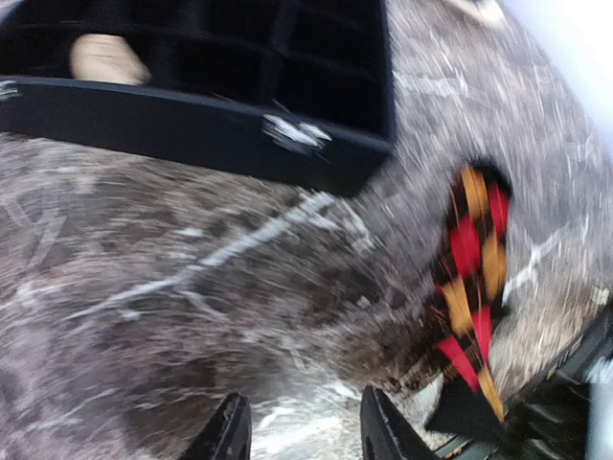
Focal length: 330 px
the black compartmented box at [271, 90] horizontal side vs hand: left
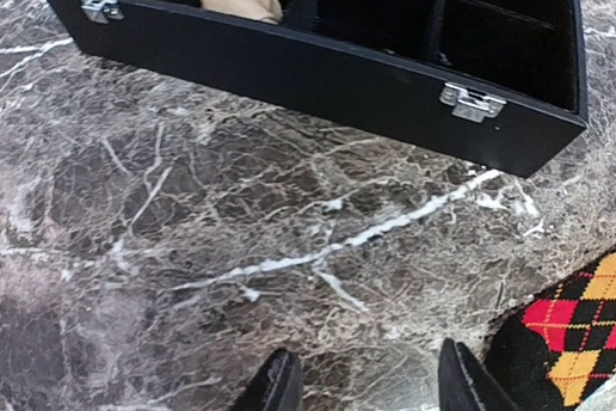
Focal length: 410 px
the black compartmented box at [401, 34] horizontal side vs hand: right
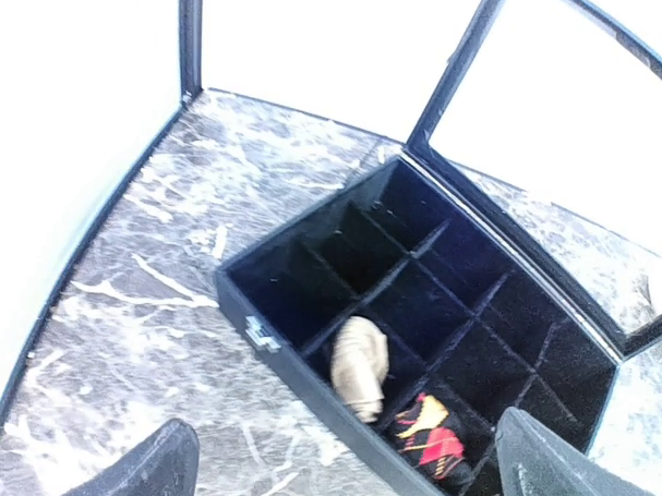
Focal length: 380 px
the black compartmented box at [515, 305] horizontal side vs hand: right
